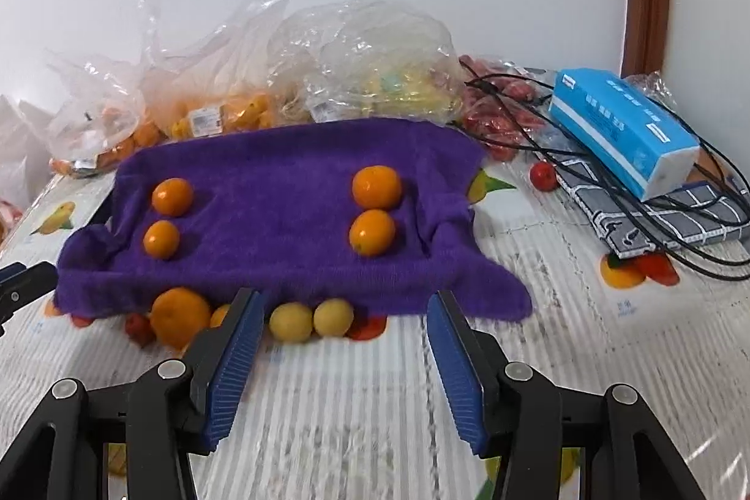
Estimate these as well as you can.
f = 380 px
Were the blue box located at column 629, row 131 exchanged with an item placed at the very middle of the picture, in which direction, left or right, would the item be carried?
right
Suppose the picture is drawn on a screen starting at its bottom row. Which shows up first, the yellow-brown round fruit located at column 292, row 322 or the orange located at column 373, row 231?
the yellow-brown round fruit
